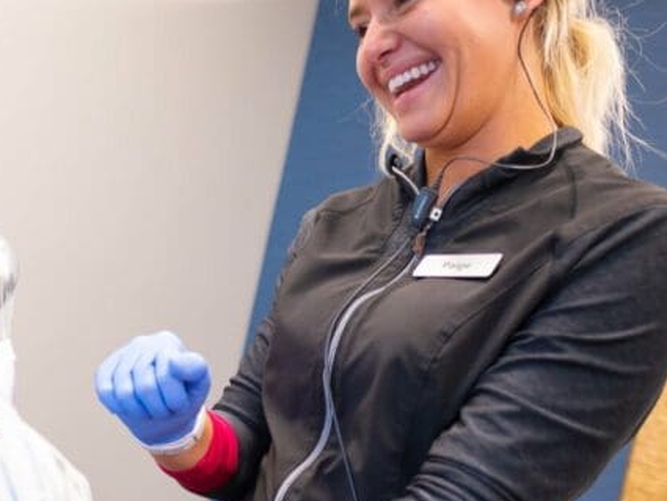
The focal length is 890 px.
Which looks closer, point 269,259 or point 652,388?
point 652,388

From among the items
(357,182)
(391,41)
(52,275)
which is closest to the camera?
(391,41)

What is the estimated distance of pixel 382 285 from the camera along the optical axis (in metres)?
0.97

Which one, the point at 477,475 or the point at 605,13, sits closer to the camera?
the point at 477,475

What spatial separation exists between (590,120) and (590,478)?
0.46m

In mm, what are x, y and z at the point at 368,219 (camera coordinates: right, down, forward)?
(37, -36, 1096)

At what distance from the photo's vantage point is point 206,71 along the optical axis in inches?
127

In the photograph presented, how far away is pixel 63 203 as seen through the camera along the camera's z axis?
2687 mm

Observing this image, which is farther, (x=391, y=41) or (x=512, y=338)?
(x=391, y=41)

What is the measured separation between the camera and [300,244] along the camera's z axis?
3.84 feet

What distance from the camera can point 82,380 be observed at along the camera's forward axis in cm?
280

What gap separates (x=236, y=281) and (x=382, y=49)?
250 centimetres

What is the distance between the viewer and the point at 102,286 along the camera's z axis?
2.85 m

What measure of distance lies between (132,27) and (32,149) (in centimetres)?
58

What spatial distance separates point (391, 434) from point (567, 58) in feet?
1.63

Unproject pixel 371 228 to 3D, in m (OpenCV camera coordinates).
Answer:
(0.04, -0.02, 1.08)

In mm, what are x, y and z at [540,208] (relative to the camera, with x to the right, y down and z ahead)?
(195, -39, 930)

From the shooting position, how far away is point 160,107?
3.03 m

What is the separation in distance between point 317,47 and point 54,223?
1.51m

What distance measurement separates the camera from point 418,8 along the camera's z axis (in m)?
1.00

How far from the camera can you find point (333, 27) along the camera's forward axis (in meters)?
3.71

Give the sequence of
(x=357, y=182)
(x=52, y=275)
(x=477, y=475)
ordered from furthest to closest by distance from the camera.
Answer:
(x=357, y=182) > (x=52, y=275) > (x=477, y=475)

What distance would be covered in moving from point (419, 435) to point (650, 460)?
1.71 meters
